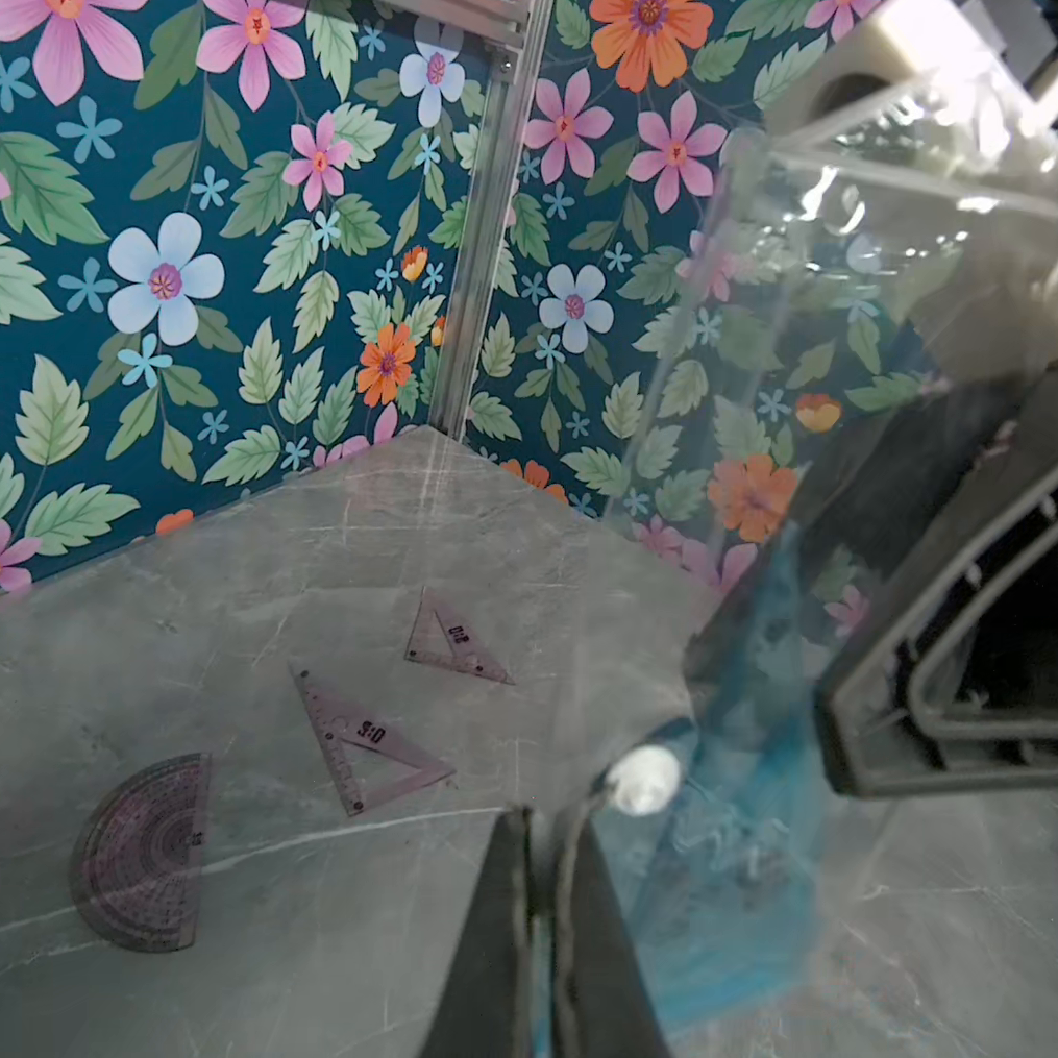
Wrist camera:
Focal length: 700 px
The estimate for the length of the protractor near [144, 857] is 8.6 centimeters.
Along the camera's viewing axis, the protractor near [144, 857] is 34.8 centimeters out.
